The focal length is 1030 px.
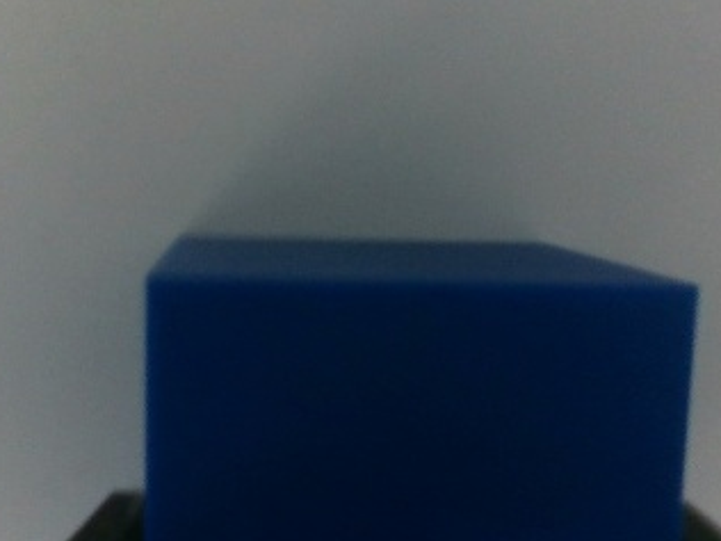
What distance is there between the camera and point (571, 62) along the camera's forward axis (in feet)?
0.473

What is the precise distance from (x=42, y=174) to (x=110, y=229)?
0.038 feet

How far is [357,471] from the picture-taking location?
0.322 ft

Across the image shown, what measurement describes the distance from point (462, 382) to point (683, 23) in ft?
0.242

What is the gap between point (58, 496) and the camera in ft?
0.461

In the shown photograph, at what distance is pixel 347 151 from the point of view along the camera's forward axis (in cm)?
14.1

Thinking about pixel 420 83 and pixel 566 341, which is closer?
pixel 566 341

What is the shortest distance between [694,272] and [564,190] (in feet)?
0.074

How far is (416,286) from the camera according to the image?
0.098m

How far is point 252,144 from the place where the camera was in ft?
0.459

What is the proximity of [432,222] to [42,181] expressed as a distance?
53 mm

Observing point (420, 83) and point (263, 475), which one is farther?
point (420, 83)

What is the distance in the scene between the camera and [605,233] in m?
0.147

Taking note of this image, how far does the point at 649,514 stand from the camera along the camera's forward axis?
0.331 feet

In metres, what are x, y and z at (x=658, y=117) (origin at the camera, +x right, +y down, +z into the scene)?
(0.041, -0.021, 0.146)

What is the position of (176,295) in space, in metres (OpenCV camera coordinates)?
(-0.017, 0.002, 0.096)

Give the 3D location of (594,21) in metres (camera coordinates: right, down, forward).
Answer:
(0.032, -0.034, 0.144)

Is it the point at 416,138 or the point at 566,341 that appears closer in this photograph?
the point at 566,341

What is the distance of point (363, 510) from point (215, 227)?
5.5cm

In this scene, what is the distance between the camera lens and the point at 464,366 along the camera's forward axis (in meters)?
0.098

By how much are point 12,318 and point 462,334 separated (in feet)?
0.228
